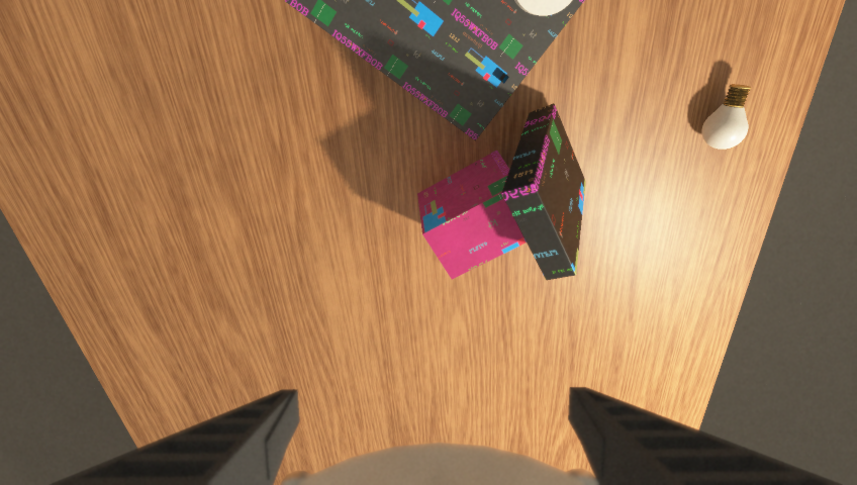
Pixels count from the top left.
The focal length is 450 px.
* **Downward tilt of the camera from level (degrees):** 61°
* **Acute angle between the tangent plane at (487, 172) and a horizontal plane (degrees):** 90°
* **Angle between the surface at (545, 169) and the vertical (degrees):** 25°
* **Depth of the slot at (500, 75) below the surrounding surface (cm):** 0.8 cm
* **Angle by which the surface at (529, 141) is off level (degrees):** 90°
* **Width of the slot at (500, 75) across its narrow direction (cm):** 0.6 cm
